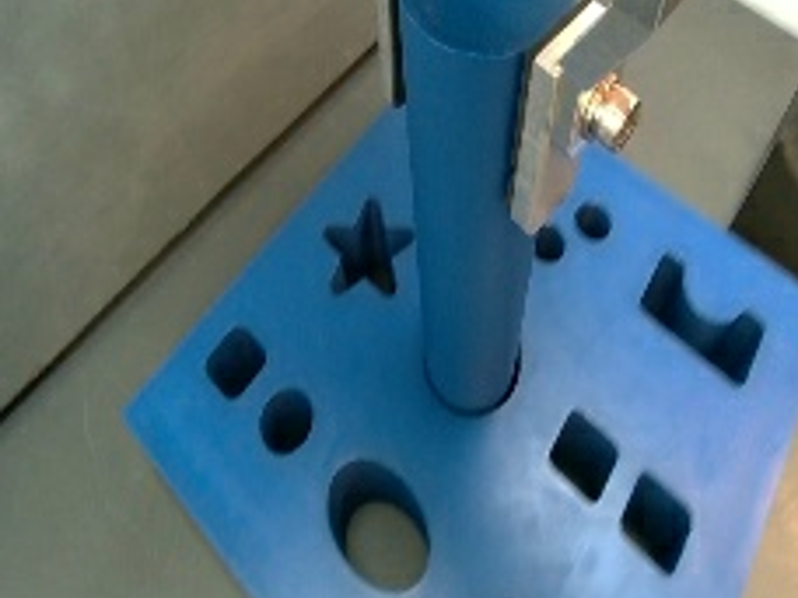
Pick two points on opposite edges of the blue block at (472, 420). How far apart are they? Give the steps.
True size: about 24.9 cm
Opposite edges: (194, 332), (764, 513)
Size in pixels = sqrt((764 - 194)^2 + (513 - 332)^2) = 598 px
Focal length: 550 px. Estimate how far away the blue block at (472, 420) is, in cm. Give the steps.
Distance from the camera = focal length * true size / size in pixels = 550 * 24.9 / 598 = 22.9 cm
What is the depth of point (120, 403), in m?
0.29
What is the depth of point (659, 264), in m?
0.27
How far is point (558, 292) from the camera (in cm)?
25.9
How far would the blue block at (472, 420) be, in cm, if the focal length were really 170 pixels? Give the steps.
Distance from the camera = focal length * true size / size in pixels = 170 * 24.9 / 598 = 7.1 cm
